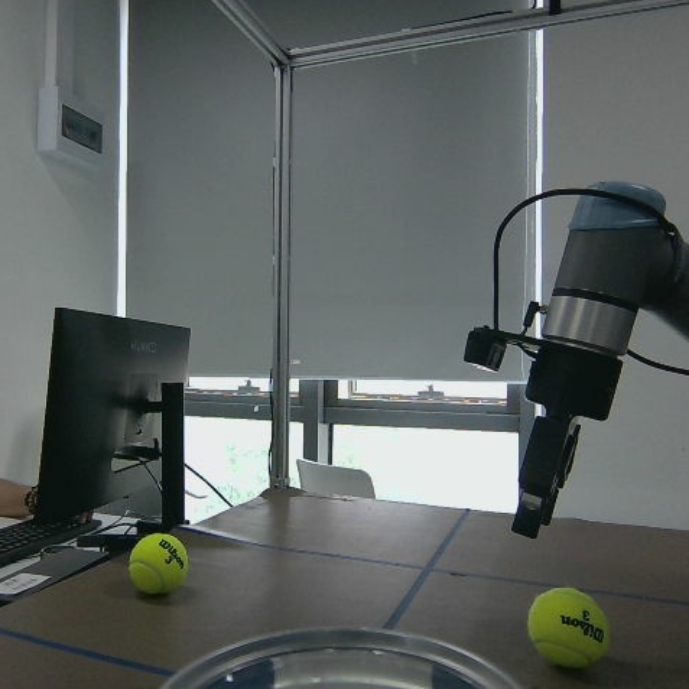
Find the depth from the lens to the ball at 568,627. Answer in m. 0.594
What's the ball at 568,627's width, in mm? 67
